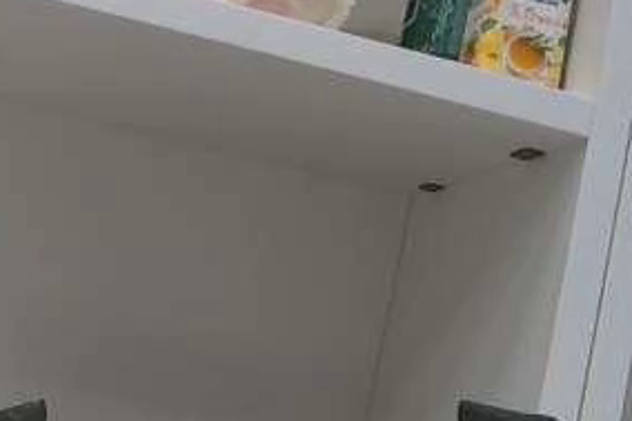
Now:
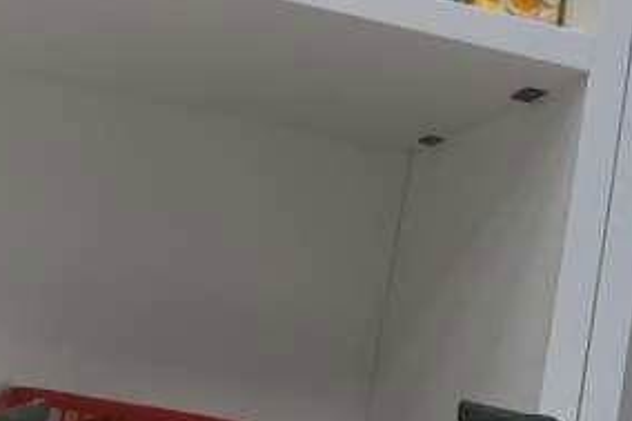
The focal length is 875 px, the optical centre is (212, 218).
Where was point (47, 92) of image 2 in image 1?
[44, 125]
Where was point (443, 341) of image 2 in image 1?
[434, 399]
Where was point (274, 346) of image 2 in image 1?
[265, 390]
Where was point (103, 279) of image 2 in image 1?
[93, 316]
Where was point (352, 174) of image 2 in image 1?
[351, 217]
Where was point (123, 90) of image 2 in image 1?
[120, 125]
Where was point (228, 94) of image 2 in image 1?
[224, 135]
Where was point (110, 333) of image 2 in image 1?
[98, 371]
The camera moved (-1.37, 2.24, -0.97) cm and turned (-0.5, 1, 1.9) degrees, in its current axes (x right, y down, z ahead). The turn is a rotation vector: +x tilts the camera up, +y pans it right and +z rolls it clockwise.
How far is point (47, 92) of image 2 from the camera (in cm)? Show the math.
Same point in image 1: (44, 125)
Lens distortion: small
Corrected for the turn = (44, 125) rotated by (0.5, -1, -1.9) degrees = (25, 123)
Disparity in y = 123 - 92 = 31 px
Pixels from centre = 123 - 218 = -95 px
Depth = (focal length * move down - pixels from centre * move ahead) / disparity = (875 * 2.24 - (-95) * (-0.97)) / 31 = (1960 - 92.15) / 31 = 1867.85 / 31 = 60.3 cm
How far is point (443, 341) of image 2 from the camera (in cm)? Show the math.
Same point in image 1: (434, 399)
Lens distortion: small
Corrected for the turn = (434, 399) rotated by (0.5, -1, -1.9) degrees = (423, 383)
Disparity in y = 383 - 341 = 42 px
Pixels from centre = 383 - 218 = 165 px
Depth = (focal length * move down - pixels from centre * move ahead) / disparity = (875 * 2.24 - 165 * (-0.97)) / 42 = (1960 - (-160.05)) / 42 = 2120.05 / 42 = 50.5 cm
